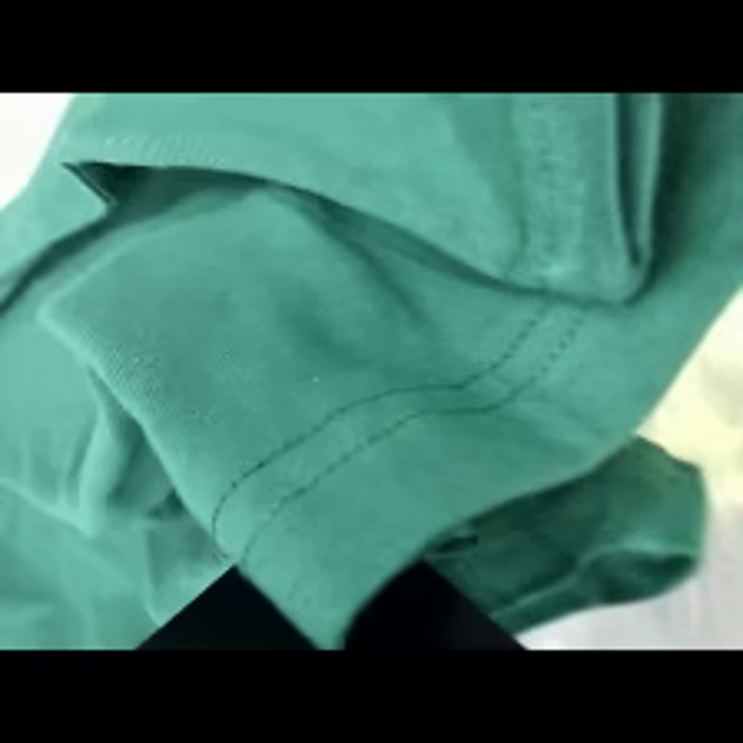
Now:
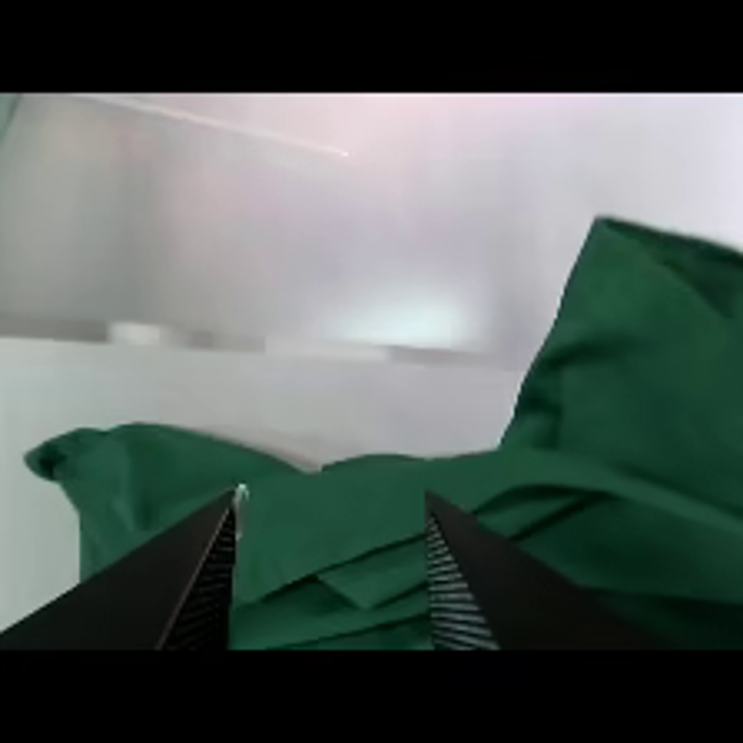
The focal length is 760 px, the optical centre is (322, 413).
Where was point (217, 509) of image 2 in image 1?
on the gripper
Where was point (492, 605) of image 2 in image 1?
on the gripper
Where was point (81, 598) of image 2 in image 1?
on the gripper
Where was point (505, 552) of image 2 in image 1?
on the gripper
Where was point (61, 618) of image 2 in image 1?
on the gripper
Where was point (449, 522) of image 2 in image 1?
on the gripper
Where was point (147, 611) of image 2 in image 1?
on the gripper
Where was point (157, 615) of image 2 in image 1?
on the gripper
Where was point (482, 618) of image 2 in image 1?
on the gripper
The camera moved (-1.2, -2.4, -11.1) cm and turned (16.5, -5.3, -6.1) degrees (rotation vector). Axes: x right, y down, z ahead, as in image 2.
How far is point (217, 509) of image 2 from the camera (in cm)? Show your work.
Match in image 1: it moves with the camera, so can't triangulate
Depth by eye ~ 15.3 cm
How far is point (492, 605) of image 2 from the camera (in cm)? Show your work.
Match in image 1: it moves with the camera, so can't triangulate
Depth by eye ~ 11.9 cm
